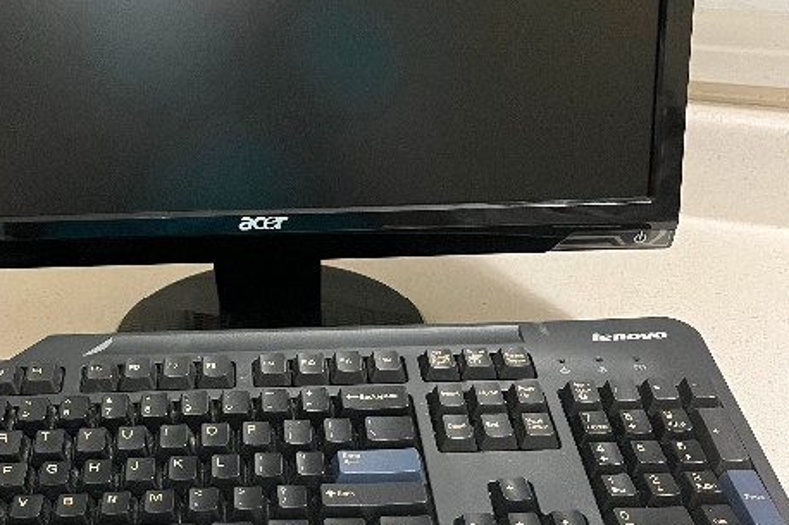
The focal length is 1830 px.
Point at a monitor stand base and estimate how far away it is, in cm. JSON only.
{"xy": [271, 308], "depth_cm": 102.2}
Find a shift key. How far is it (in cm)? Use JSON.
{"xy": [372, 500], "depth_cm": 83.8}
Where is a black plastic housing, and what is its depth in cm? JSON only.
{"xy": [304, 222], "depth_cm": 97.0}
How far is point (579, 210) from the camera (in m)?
0.970
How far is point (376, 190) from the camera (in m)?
0.972
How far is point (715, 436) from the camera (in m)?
0.861
